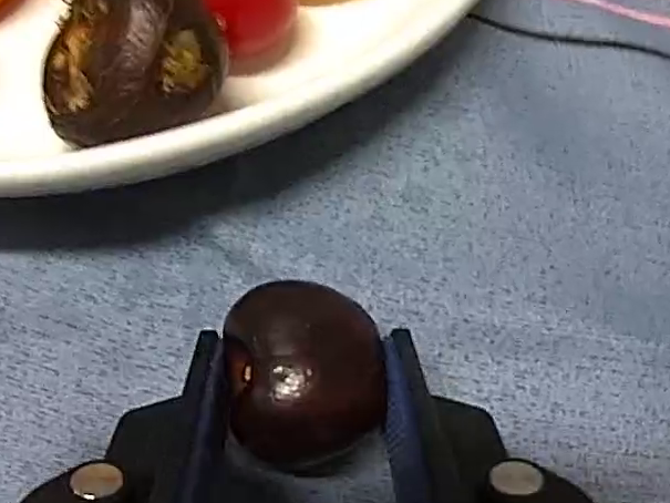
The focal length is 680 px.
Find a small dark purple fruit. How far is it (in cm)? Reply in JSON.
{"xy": [306, 372], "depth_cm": 10.7}
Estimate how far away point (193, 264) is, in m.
0.143
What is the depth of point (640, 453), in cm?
11.7
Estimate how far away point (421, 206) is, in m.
0.150
